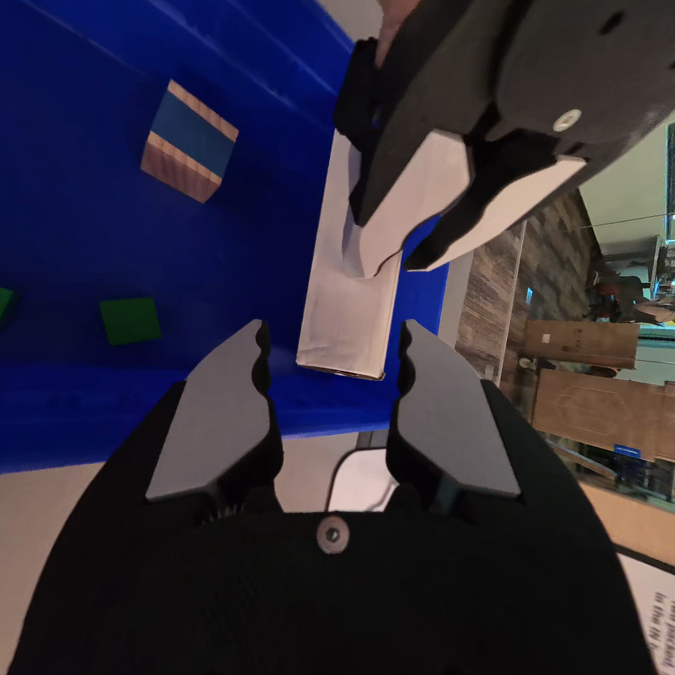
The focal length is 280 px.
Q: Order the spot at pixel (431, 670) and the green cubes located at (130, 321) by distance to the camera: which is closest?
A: The spot at pixel (431, 670)
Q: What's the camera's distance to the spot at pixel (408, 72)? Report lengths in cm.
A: 6.4 centimeters
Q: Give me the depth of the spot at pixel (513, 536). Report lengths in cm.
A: 5.3 centimeters
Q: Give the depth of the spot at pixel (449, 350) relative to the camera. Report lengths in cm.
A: 10.5 centimeters
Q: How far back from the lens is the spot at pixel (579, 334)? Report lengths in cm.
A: 247.9 centimeters
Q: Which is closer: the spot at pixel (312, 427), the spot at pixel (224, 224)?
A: The spot at pixel (312, 427)
